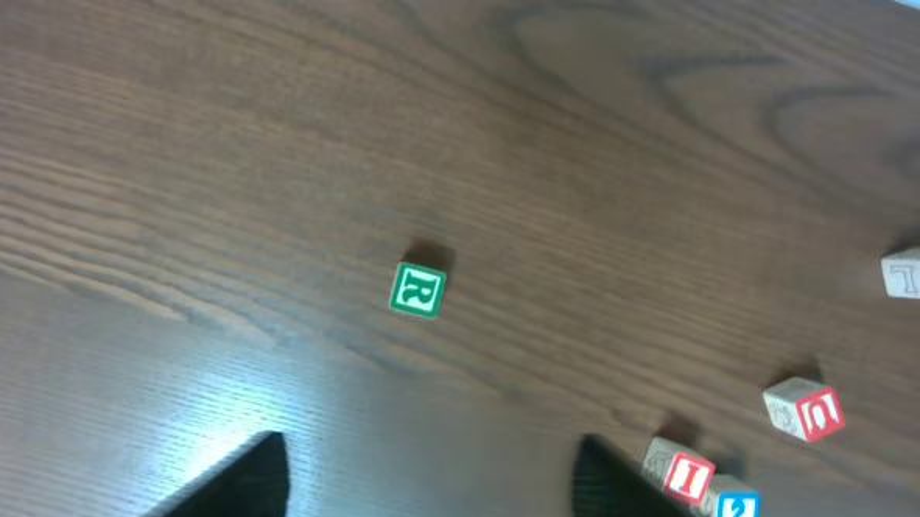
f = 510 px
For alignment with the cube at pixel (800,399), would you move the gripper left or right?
right
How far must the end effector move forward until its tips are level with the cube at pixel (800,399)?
about 20.0 centimeters
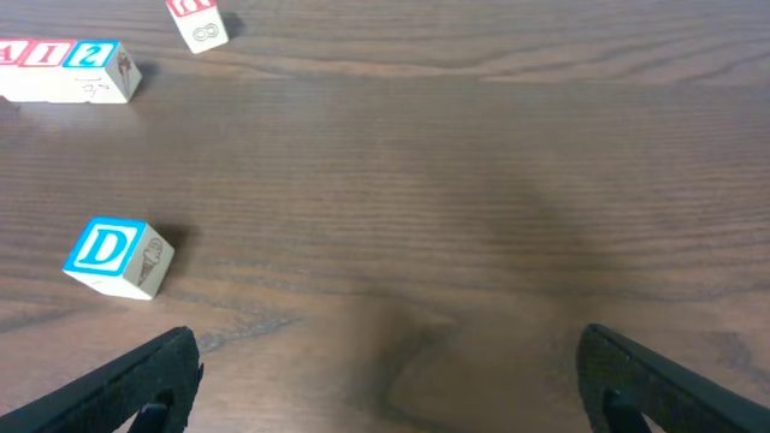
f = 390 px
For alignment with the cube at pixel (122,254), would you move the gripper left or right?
left
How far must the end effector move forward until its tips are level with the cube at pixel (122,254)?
about 8.5 centimeters
